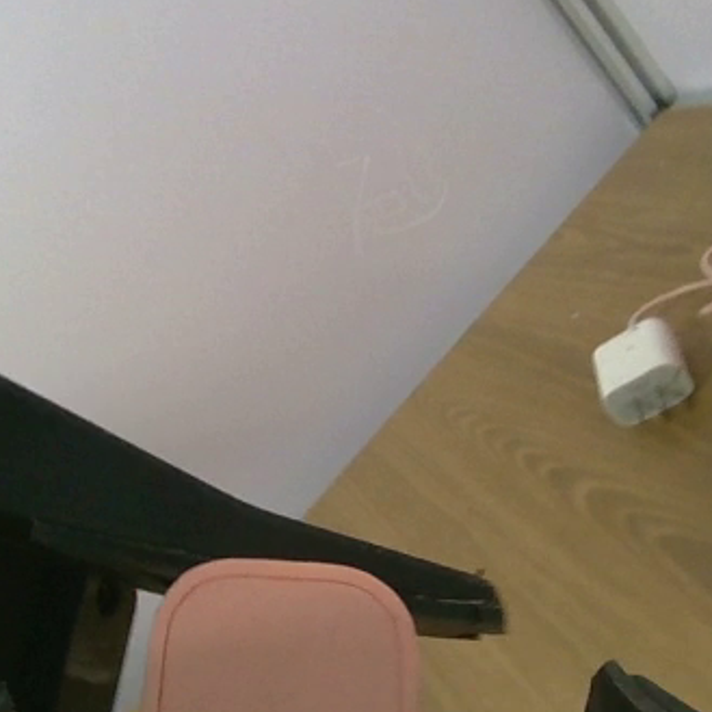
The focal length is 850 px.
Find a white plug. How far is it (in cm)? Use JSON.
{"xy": [641, 373], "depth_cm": 42.9}
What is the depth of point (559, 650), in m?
0.390
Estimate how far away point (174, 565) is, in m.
0.107
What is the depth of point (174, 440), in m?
0.671
